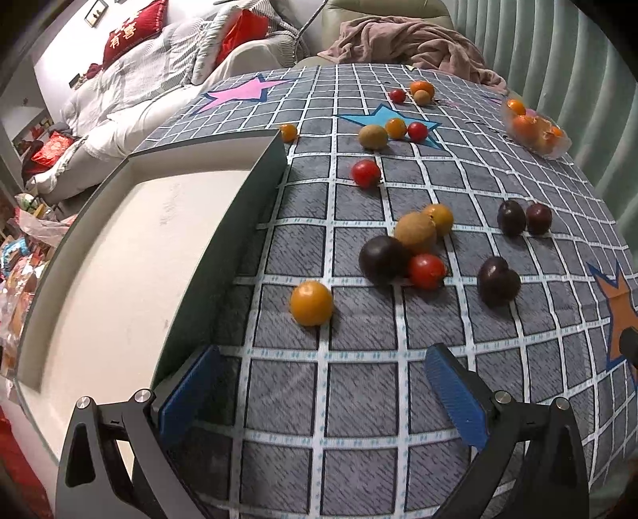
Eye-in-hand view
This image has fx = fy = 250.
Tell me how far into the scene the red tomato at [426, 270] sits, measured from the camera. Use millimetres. That's 119 millimetres.
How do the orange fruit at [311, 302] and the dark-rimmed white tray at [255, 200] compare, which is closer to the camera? Pretty sure it's the orange fruit.
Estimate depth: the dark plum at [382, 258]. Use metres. 0.120 metres.
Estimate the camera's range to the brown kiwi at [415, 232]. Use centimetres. Looks like 12.7 centimetres.
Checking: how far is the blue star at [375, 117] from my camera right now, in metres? Approximately 0.247 metres.
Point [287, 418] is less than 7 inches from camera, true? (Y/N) Y
